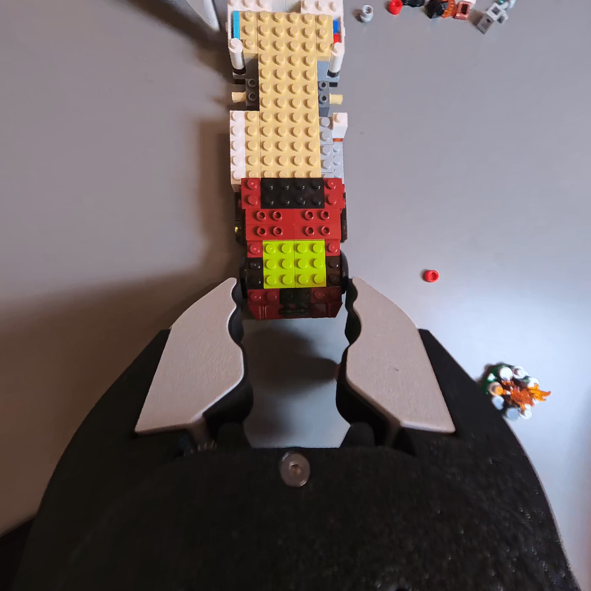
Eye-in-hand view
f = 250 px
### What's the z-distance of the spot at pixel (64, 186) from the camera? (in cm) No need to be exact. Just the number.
14

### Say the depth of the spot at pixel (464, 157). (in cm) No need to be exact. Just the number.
16

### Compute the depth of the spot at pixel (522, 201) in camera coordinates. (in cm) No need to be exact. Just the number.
16

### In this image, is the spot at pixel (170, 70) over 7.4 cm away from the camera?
yes

